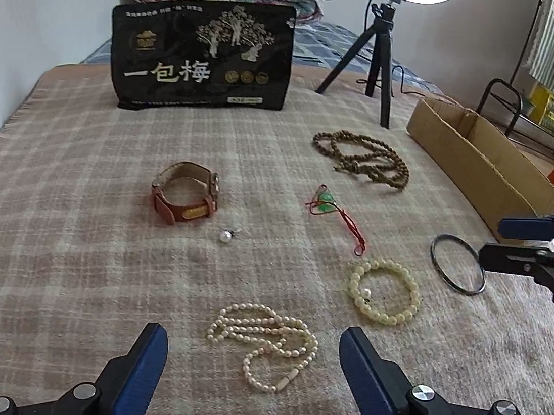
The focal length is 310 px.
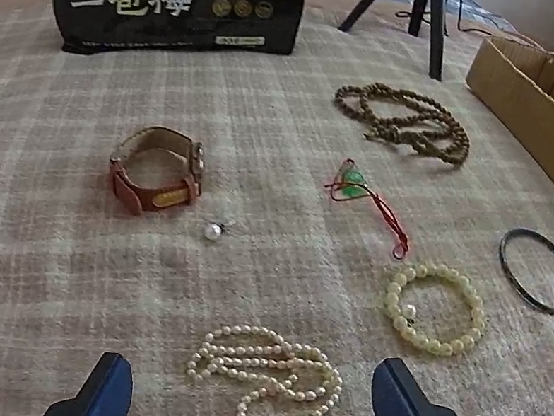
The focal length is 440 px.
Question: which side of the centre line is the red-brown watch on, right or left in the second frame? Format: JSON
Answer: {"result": "left"}

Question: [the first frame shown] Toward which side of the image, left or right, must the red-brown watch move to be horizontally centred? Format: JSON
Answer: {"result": "right"}

